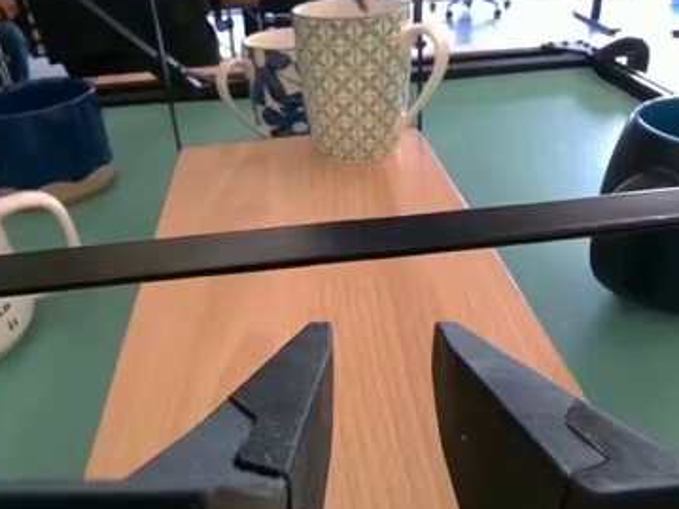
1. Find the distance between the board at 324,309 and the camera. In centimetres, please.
29.7 centimetres
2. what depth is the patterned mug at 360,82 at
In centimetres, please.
43.7 centimetres
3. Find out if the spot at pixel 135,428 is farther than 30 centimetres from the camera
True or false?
False
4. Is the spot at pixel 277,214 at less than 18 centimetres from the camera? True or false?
False
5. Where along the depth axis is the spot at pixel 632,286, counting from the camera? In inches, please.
14.0 inches
